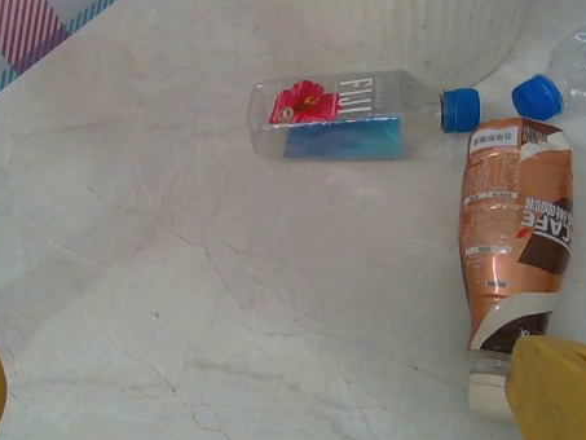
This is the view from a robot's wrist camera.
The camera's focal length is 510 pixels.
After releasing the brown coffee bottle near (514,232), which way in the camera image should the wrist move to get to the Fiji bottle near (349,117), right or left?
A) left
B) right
A)
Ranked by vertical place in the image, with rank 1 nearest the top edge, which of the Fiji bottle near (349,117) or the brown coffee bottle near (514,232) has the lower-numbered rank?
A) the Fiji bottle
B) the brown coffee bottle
A)
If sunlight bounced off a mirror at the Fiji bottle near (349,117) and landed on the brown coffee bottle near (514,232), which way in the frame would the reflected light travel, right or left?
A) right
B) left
A)
